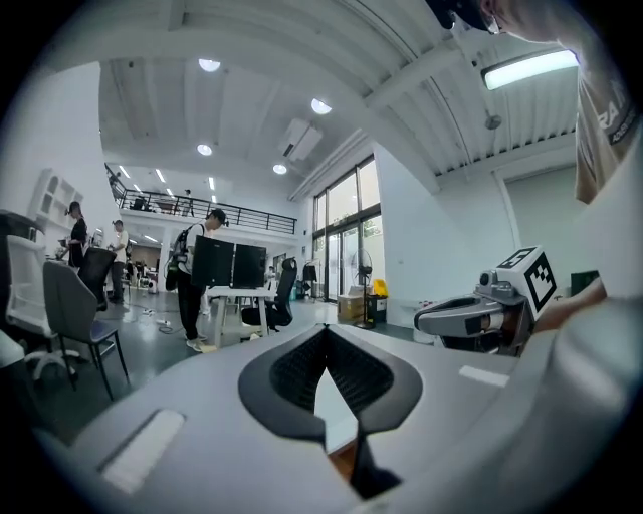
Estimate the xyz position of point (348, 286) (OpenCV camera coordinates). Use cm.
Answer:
(69.8, 97.8, 436.3)

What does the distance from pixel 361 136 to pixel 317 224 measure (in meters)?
3.55

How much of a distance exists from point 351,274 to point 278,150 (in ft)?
16.75

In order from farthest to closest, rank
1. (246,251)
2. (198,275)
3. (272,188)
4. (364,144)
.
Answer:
(272,188) > (364,144) > (246,251) > (198,275)

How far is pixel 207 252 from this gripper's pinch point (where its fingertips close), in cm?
152.9

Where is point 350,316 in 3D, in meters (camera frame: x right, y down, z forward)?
(0.524, 1.293, 2.928)

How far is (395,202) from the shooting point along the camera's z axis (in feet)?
9.61

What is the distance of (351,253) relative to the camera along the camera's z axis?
4419 millimetres

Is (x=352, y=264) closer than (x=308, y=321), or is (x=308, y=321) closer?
(x=308, y=321)

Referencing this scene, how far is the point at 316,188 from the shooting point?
6.03 m

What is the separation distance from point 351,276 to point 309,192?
4163 mm

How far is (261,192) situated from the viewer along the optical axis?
618.3 cm

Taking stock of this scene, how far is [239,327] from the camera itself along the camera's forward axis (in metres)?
1.08

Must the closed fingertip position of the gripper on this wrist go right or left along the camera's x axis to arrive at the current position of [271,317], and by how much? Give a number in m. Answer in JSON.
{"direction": "left", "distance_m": 0.542}

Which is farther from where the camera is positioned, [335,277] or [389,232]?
[335,277]

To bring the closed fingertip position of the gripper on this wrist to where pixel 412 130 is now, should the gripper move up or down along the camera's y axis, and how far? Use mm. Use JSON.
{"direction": "up", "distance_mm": 1536}

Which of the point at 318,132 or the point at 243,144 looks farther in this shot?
the point at 243,144

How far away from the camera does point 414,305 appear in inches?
90.67

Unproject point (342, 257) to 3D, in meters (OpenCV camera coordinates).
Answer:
(0.555, 0.127, 4.716)

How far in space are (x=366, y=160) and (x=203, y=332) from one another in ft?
18.71

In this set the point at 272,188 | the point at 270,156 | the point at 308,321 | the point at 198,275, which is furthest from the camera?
the point at 272,188

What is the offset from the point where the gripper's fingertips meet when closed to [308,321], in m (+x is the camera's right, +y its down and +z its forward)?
(-0.309, 1.285, 2.690)

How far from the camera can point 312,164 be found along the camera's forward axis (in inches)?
217.37

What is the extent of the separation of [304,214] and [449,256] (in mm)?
5536

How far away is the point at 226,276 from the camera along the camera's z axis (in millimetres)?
1347

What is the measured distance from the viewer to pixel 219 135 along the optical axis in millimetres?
3804

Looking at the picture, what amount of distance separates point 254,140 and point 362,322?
20.735ft
